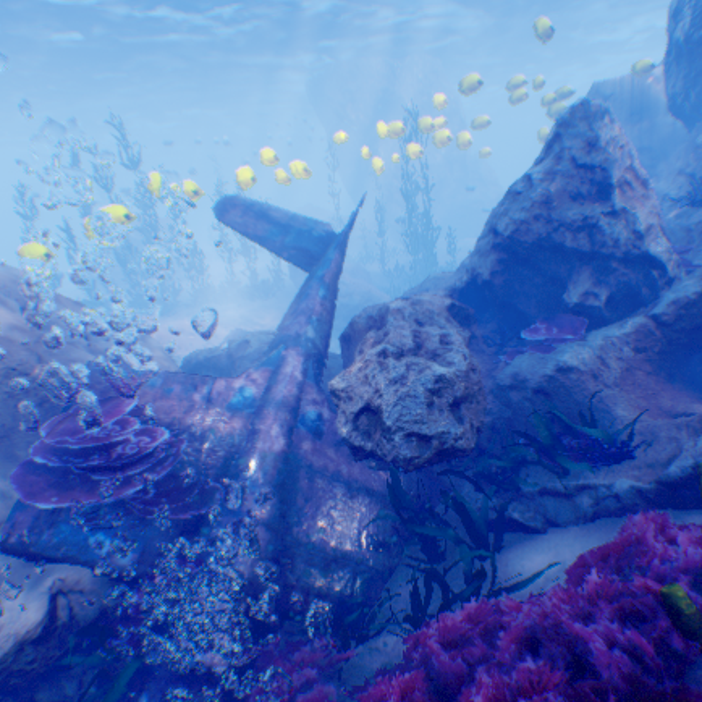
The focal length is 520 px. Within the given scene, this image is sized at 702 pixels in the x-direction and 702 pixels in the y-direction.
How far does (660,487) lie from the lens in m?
5.37

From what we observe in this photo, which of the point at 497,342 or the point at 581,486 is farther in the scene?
the point at 497,342

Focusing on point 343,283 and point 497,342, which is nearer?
point 497,342

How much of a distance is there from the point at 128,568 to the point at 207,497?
1.13 metres

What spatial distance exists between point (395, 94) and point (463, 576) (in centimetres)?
3806

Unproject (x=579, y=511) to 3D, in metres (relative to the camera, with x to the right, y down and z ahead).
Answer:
(2.82, 1.99, 5.97)

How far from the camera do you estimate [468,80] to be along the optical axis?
15.4 m

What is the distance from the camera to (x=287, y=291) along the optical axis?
2746 centimetres

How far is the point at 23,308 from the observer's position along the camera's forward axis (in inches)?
338

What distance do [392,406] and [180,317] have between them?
66.7 feet

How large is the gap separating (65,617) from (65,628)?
0.14 meters

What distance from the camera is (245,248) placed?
28039mm

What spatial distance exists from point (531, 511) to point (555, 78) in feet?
200

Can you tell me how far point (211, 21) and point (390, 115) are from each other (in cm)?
1457

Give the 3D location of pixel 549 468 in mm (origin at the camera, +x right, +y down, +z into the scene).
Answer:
(2581, 1538, 6390)

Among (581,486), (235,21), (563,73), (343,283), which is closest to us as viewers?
(581,486)

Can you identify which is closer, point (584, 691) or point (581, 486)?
point (584, 691)

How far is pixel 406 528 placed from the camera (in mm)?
6593

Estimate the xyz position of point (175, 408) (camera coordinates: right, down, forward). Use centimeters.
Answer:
(-230, 81, 707)

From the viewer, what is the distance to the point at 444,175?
40.6 meters

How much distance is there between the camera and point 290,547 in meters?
6.47

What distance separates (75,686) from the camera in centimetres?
569

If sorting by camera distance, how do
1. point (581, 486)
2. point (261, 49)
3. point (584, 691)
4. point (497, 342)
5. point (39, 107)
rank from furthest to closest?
point (39, 107) → point (261, 49) → point (497, 342) → point (581, 486) → point (584, 691)
